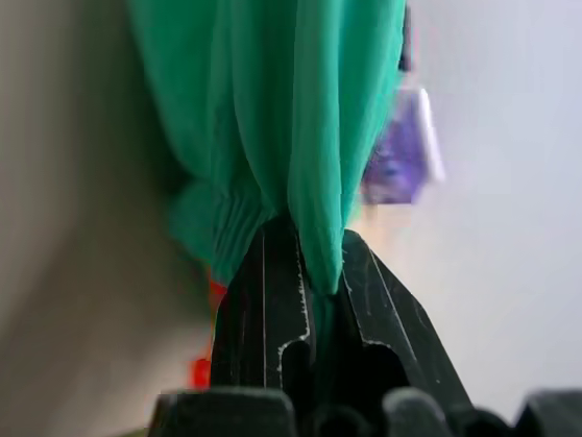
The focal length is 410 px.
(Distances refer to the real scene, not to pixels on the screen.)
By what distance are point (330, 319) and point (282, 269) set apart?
0.43 inches

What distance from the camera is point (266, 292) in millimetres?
64

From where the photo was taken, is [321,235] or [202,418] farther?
[321,235]

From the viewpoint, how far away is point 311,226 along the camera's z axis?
70 mm

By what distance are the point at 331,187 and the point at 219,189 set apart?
0.155 feet

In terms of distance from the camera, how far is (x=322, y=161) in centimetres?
6.7

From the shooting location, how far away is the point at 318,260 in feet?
0.23

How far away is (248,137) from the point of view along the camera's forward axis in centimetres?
8.5

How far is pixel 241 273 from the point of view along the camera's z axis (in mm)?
69

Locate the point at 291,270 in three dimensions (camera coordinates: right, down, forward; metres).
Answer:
(0.000, 0.008, 0.067)

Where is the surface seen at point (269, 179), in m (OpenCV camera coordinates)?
(-0.004, -0.008, 0.086)

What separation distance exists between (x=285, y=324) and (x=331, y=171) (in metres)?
0.03

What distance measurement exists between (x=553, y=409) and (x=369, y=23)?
6.2cm

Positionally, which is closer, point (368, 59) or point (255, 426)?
point (255, 426)

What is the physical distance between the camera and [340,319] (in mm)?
66

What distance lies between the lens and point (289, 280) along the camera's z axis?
66 mm

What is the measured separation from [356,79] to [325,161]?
0.054 feet

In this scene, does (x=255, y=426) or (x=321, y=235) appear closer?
(x=255, y=426)

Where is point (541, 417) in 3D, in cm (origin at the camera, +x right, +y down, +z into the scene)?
(3.0, 2.4, 5.0)

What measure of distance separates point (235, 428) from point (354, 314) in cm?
2.5

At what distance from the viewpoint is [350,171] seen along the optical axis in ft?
0.25
